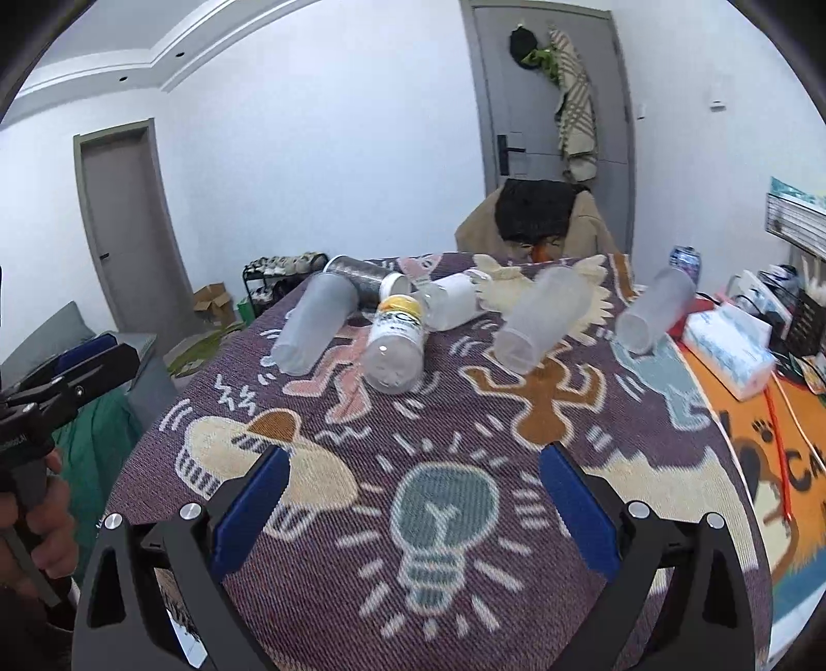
Looking through the camera, the patterned cloth located at <414, 541> is about 20 cm away.
The real-world width of the plastic bottle located at <394, 355> is close to 6 cm.
In this image, the depth of the plastic bottle located at <394, 355> is roughly 31 cm.
